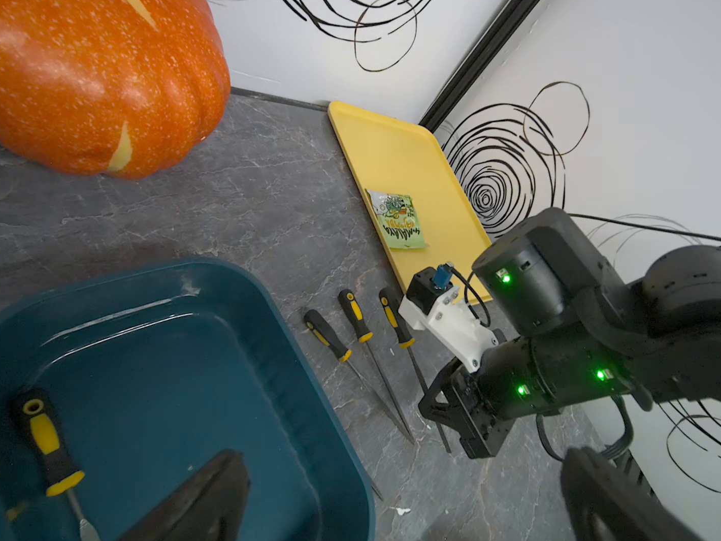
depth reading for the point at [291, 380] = 28.9 centimetres
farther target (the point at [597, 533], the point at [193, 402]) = the point at [193, 402]
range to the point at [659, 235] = 48.7 centimetres
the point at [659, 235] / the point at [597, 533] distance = 60.2 centimetres
